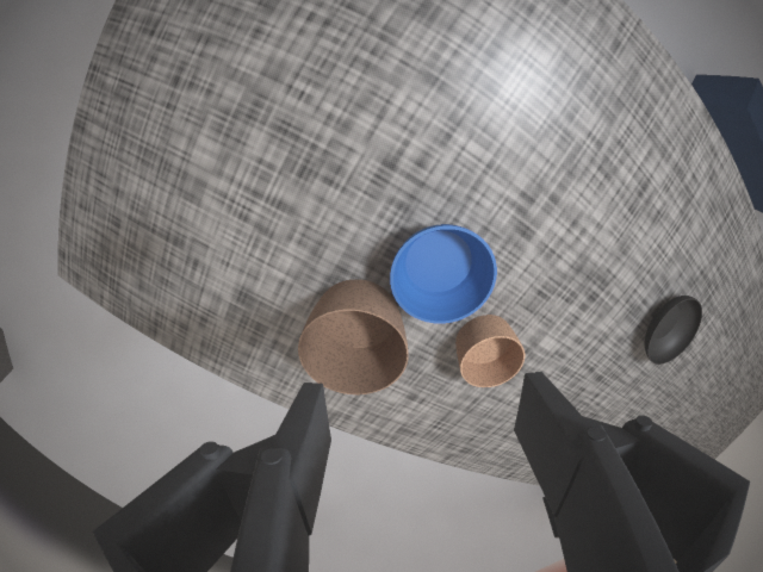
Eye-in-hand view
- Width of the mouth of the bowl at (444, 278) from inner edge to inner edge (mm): 83
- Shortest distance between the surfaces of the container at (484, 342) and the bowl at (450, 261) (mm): 32
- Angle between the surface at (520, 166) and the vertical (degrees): 90
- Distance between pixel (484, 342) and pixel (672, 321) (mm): 285
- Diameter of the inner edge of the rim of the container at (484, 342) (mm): 63
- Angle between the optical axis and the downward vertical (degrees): 28
